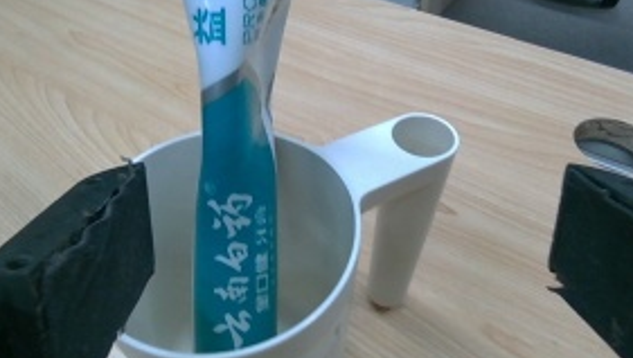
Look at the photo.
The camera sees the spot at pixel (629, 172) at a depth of 28.9 cm.
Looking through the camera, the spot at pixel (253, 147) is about 12.3 cm away.
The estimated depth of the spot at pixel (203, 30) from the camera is 10.6 cm.
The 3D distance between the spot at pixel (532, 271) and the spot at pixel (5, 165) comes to 29.1 cm.
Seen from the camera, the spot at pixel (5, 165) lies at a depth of 28.1 cm.
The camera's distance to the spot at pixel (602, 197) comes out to 8.1 cm.
